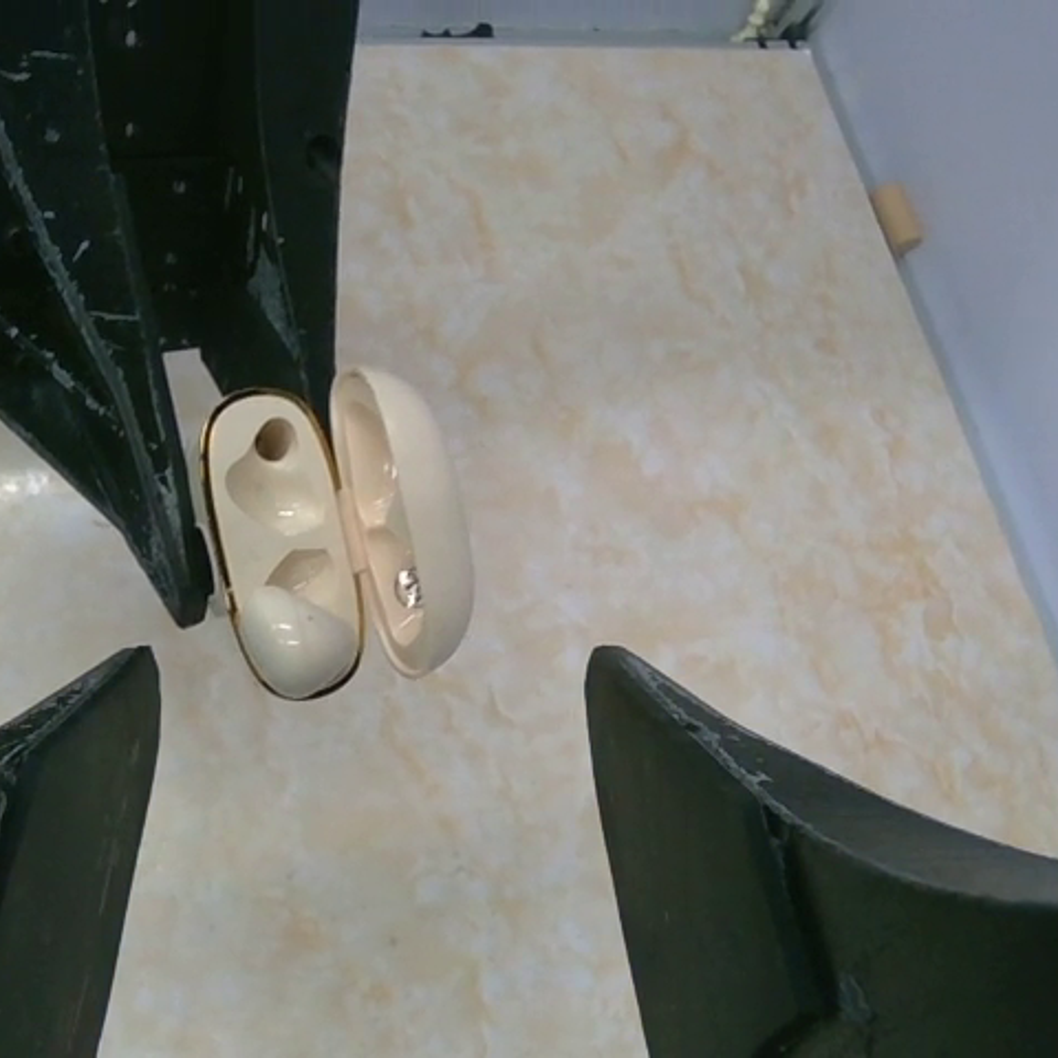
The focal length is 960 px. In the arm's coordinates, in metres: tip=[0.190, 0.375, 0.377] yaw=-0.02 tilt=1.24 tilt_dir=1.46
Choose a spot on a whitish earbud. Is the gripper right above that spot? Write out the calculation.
Whitish earbud: at (298, 640)
Going straight down, the gripper lands at: (351, 687)
Gap right in the picture ≈ -0.010 m
Gap up in the picture ≈ 0.007 m
Picture right, in the arm's axes = (cos(yaw), sin(yaw)) = (cos(-0.02), sin(-0.02)) = (1.000, -0.020)
Picture up, in the arm's axes = (-sin(yaw), cos(yaw)) = (0.020, 1.000)
Move = gap right × picture right + gap up × picture up = -0.010 × (1.000, -0.020) + 0.007 × (0.020, 1.000) = (-0.010, 0.007) m
New position = tip + move = (0.190, 0.375) + (-0.010, 0.007) = (0.180, 0.382) m
Distance to move = √((-0.010)² + 0.007²) = 0.012 m
Lined up (within 0.02 m)? 0.012 < 0.02, so yes
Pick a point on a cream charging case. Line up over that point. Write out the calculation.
Cream charging case: at (338, 516)
Going straight down, the gripper lands at: (351, 687)
Gap right in the picture ≈ -0.005 m
Gap up in the picture ≈ 0.028 m
Picture right, in the arm's axes = (cos(yaw), sin(yaw)) = (cos(-0.02), sin(-0.02)) = (1.000, -0.020)
Picture up, in the arm's axes = (-sin(yaw), cos(yaw)) = (0.020, 1.000)
Move = gap right × picture right + gap up × picture up = -0.005 × (1.000, -0.020) + 0.028 × (0.020, 1.000) = (-0.004, 0.028) m
New position = tip + move = (0.190, 0.375) + (-0.004, 0.028) = (0.186, 0.403) m
Distance to move = √((-0.004)² + 0.028²) = 0.028 m
Lined up to begin with (within 0.02 m)? 0.028 ≥ 0.02, so no
